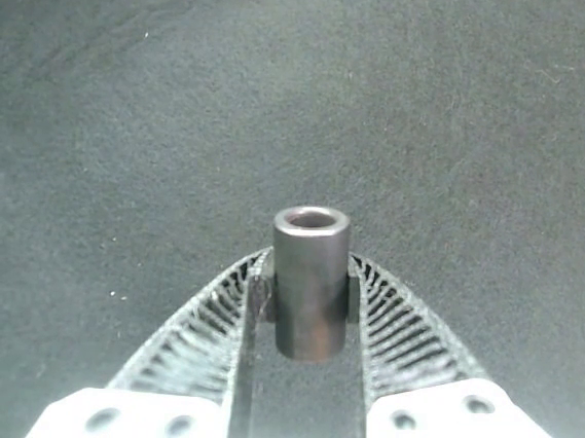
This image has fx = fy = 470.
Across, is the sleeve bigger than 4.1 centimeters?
Nope
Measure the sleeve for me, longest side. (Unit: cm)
4.0 centimeters
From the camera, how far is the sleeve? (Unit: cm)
11.7 centimeters
